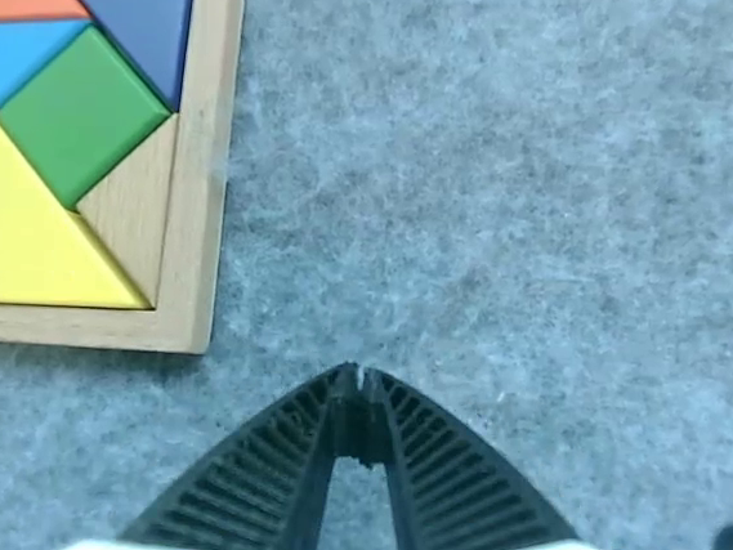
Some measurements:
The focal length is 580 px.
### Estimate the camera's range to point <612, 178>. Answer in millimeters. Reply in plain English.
Relative to the camera, point <612, 178> sits at a depth of 131 mm.

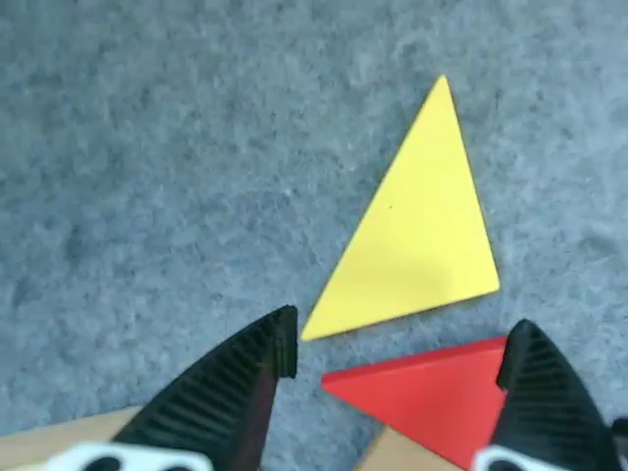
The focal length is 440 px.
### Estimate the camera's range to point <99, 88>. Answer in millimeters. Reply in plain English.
Relative to the camera, point <99, 88> sits at a depth of 150 mm.

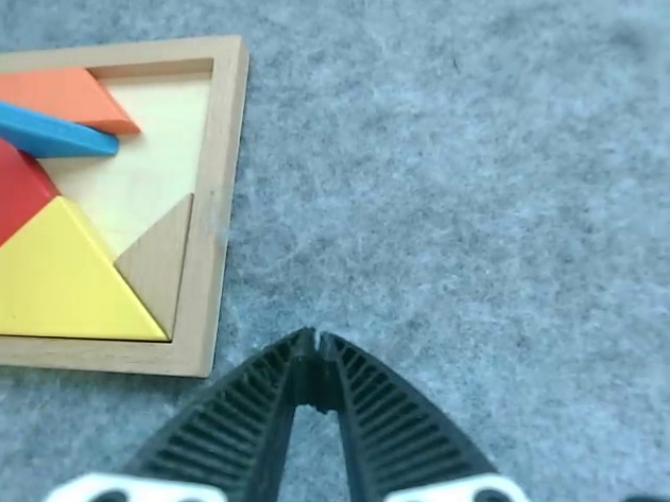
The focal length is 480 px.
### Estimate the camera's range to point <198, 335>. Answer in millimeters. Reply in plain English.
Relative to the camera, point <198, 335> sits at a depth of 147 mm.

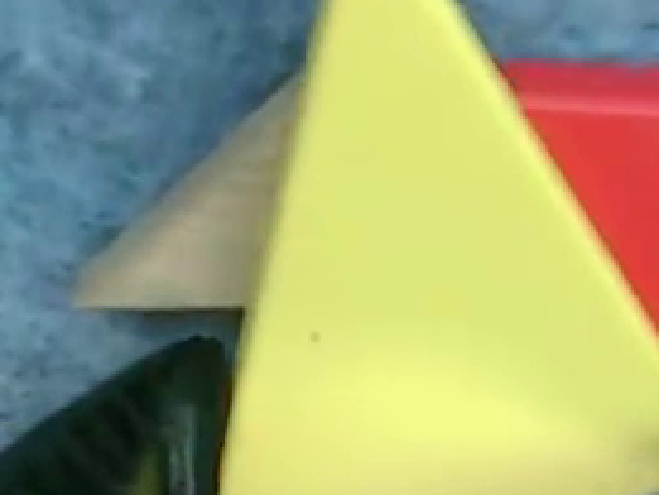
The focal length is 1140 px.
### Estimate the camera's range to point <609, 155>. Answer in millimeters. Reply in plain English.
Relative to the camera, point <609, 155> sits at a depth of 105 mm.

